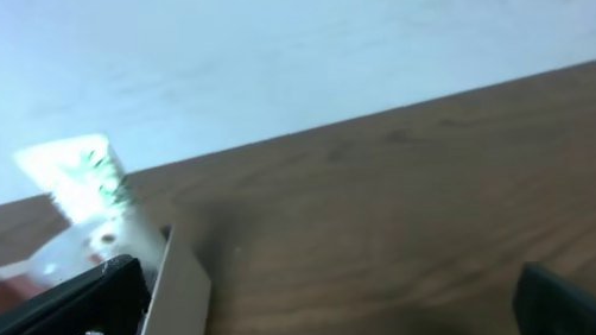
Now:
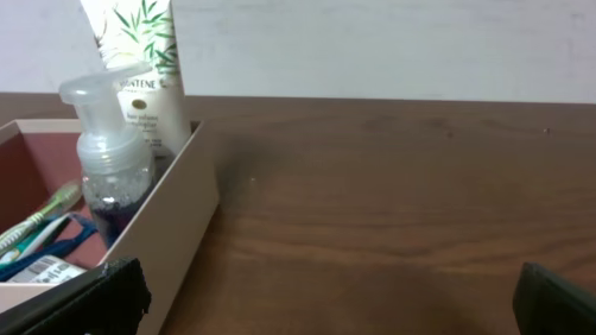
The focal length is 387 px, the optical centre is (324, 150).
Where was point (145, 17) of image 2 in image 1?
[88, 165]
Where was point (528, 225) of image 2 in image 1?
[497, 230]
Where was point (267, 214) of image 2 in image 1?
[259, 285]
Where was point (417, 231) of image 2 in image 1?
[399, 265]
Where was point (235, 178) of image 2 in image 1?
[221, 253]
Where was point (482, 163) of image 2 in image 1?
[445, 172]
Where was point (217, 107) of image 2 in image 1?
[186, 174]
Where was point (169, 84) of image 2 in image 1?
[131, 214]
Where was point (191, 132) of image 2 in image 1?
[166, 240]
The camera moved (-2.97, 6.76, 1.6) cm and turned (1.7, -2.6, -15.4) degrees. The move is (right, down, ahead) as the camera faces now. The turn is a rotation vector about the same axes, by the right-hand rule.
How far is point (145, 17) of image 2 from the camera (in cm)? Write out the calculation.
Same point in image 1: (88, 165)
Lens distortion: small
With the camera's turn undone = (88, 165) rotated by (-1.7, 2.6, 15.4) degrees = (114, 117)
Disparity in y = 117 - 17 = 100 px
Pixels from centre = 117 - 150 = -33 px
Depth = (focal length · move down - pixels from centre · move ahead) / disparity = (387 · 6.76 - (-33) · 1.6) / 100 = (2616.12 - (-52.8)) / 100 = 2668.92 / 100 = 26.7 cm
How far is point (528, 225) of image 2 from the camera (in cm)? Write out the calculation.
Same point in image 1: (497, 230)
Lens distortion: small
With the camera's turn undone = (497, 230) rotated by (-1.7, 2.6, 15.4) degrees = (490, 291)
Disparity in y = 291 - 225 = 66 px
Pixels from centre = 291 - 150 = 141 px
Depth = (focal length · move down - pixels from centre · move ahead) / disparity = (387 · 6.76 - 141 · 1.6) / 66 = (2616.12 - 225.6) / 66 = 2390.52 / 66 = 36.2 cm
